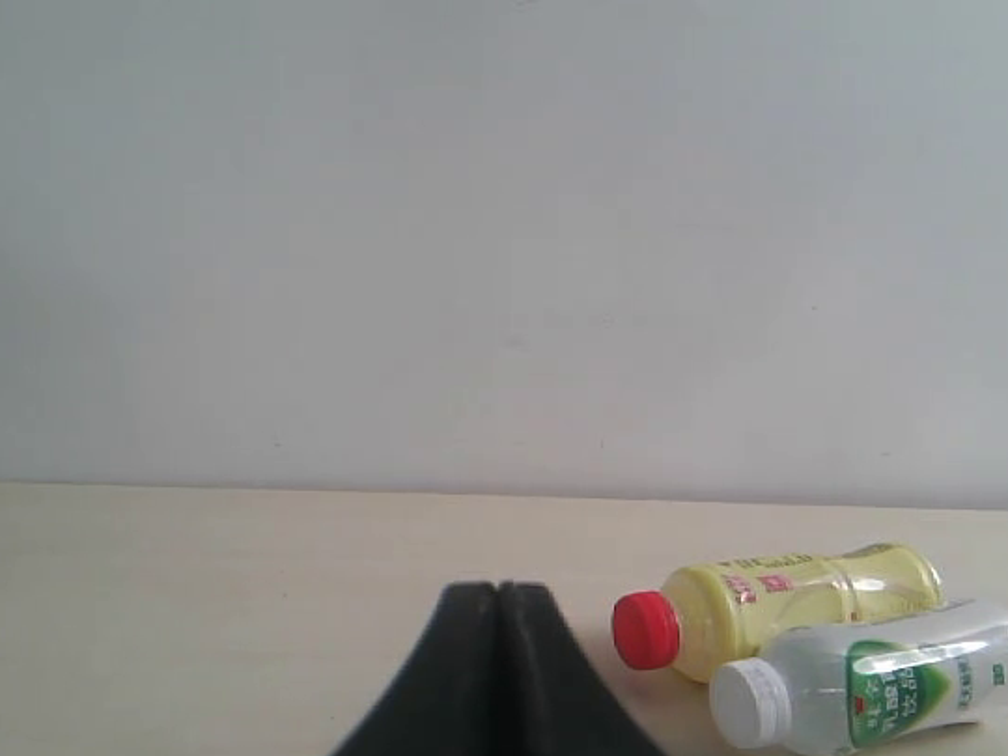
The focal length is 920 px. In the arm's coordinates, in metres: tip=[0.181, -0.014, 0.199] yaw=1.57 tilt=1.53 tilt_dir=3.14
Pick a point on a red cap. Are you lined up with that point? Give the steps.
Red cap: pixel (644, 626)
Spot straight below the gripper: below the picture
Error right in the picture ≈ 0.098 m
Error up in the picture ≈ 0.309 m
Picture right, in the arm's axes = (cos(yaw), sin(yaw)) = (cos(1.57), sin(1.57)) = (0.001, 1.000)
Picture up, in the arm's axes = (-sin(yaw), cos(yaw)) = (-1.000, 0.001)
Move = error right * picture right + error up * picture up = 0.098 * (0.001, 1.000) + 0.309 * (-1.000, 0.001) = (-0.309, 0.098) m
Goal = tip + move = (0.181, -0.014) + (-0.309, 0.098) = (-0.128, 0.084) m
Distance to move = sqrt((-0.309)^2 + 0.098^2) = 0.324 m
Lined up (within 0.02 m)? 0.324 >= 0.02, so no
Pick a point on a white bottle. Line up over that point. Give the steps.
White bottle: pixel (827, 691)
Spot straight below the gripper: below the picture
Error right in the picture ≈ 0.174 m
Error up in the picture ≈ 0.252 m
Picture right, in the arm's axes = (cos(yaw), sin(yaw)) = (cos(1.57), sin(1.57)) = (0.001, 1.000)
Picture up, in the arm's axes = (-sin(yaw), cos(yaw)) = (-1.000, 0.001)
Move = error right * picture right + error up * picture up = 0.174 * (0.001, 1.000) + 0.252 * (-1.000, 0.001) = (-0.252, 0.174) m
Goal = tip + move = (0.181, -0.014) + (-0.252, 0.174) = (-0.071, 0.160) m
Distance to move = sqrt((-0.252)^2 + 0.174^2) = 0.306 m
Lined up before moving (within 0.02 m)? 0.306 >= 0.02, so no
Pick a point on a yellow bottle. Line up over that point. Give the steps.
Yellow bottle: pixel (715, 611)
Spot straight below the gripper: below the picture
Error right in the picture ≈ 0.135 m
Error up in the picture ≈ 0.310 m
Picture right, in the arm's axes = (cos(yaw), sin(yaw)) = (cos(1.57), sin(1.57)) = (0.001, 1.000)
Picture up, in the arm's axes = (-sin(yaw), cos(yaw)) = (-1.000, 0.001)
Move = error right * picture right + error up * picture up = 0.135 * (0.001, 1.000) + 0.310 * (-1.000, 0.001) = (-0.310, 0.135) m
Goal = tip + move = (0.181, -0.014) + (-0.310, 0.135) = (-0.129, 0.121) m
Distance to move = sqrt((-0.310)^2 + 0.135^2) = 0.338 m
Lined up before moving (within 0.02 m)? 0.338 >= 0.02, so no
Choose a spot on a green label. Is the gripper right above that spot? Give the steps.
Green label: pixel (895, 689)
Spot straight below the gripper: below the picture
Error right in the picture ≈ 0.210 m
Error up in the picture ≈ 0.260 m
Picture right, in the arm's axes = (cos(yaw), sin(yaw)) = (cos(1.57), sin(1.57)) = (0.001, 1.000)
Picture up, in the arm's axes = (-sin(yaw), cos(yaw)) = (-1.000, 0.001)
Move = error right * picture right + error up * picture up = 0.210 * (0.001, 1.000) + 0.260 * (-1.000, 0.001) = (-0.260, 0.210) m
Goal = tip + move = (0.181, -0.014) + (-0.260, 0.210) = (-0.079, 0.196) m
Distance to move = sqrt((-0.260)^2 + 0.210^2) = 0.334 m
Lined up (within 0.02 m)? 0.334 >= 0.02, so no
